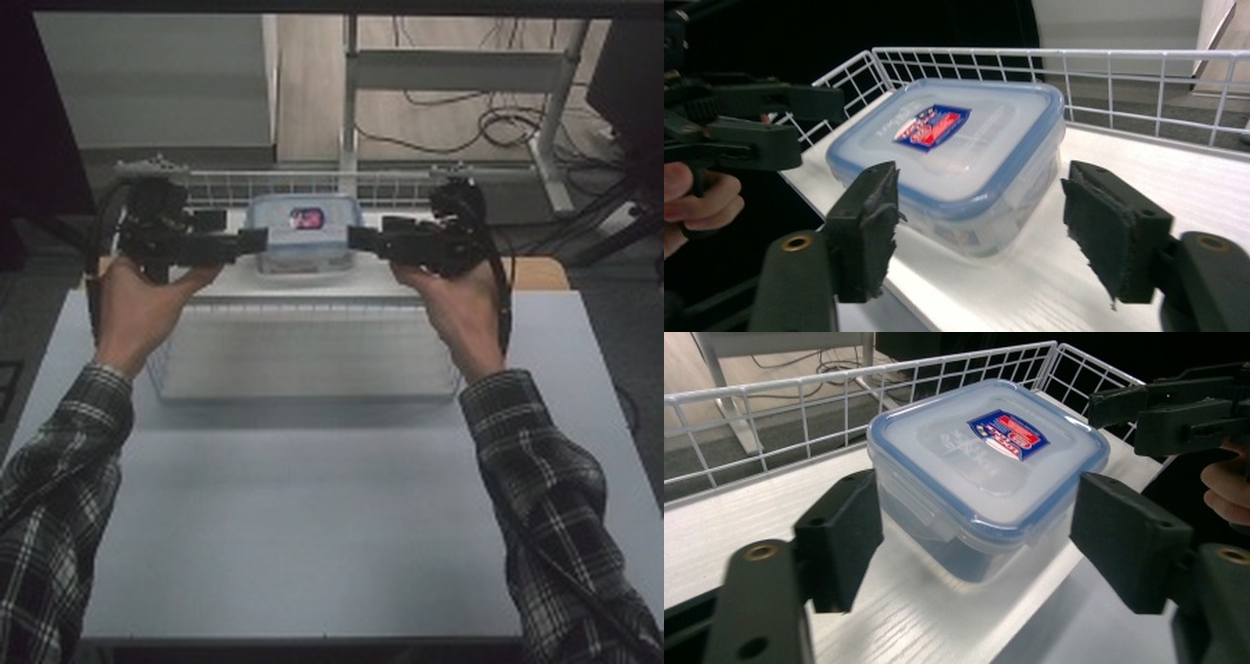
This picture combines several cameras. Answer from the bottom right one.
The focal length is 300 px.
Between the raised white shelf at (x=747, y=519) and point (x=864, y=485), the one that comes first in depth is point (x=864, y=485).
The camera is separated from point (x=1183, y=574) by 7.4 cm.
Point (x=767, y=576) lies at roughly 6.1 cm from the camera.
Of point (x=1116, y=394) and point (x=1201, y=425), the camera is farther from point (x=1116, y=394).
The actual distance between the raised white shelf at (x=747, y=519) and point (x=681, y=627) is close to 14.2 cm.
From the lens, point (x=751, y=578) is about 6.1 cm away.
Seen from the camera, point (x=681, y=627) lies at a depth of 6.3 cm.
